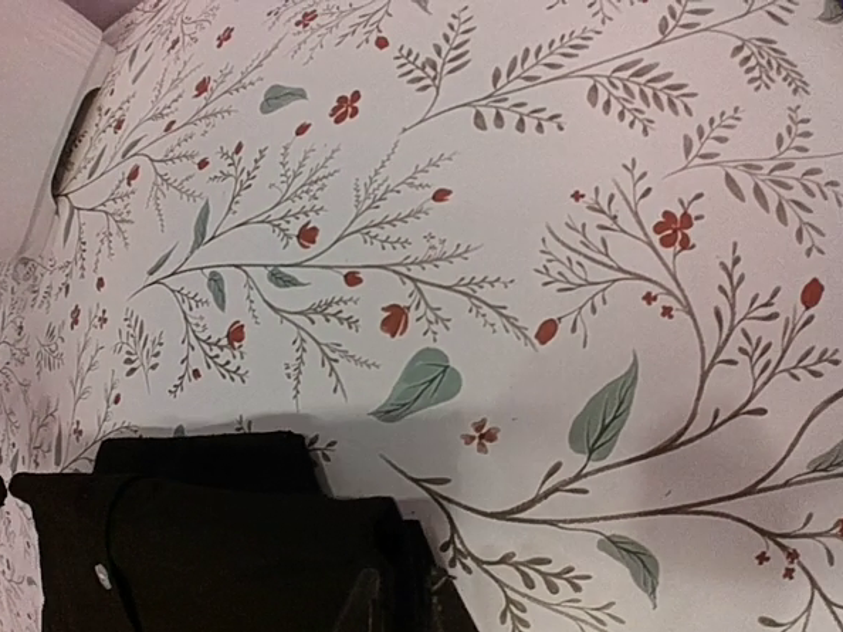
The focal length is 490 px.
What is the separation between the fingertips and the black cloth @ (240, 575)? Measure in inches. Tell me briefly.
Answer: Distance is 3.1in.
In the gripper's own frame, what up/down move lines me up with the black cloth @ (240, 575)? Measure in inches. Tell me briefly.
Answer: Go 1.8in down.
